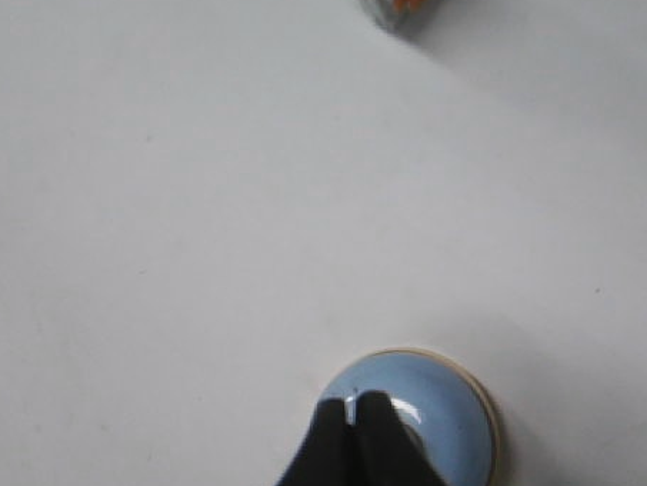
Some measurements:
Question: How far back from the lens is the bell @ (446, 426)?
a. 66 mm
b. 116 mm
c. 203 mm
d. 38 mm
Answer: c.

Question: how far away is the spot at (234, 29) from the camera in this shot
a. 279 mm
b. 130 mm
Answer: a.

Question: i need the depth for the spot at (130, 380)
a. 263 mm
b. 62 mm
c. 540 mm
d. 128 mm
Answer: a.

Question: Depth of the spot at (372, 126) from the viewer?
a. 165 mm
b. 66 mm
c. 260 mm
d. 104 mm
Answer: c.

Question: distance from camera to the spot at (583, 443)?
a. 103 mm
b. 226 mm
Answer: b.

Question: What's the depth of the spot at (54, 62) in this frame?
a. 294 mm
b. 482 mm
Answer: a.

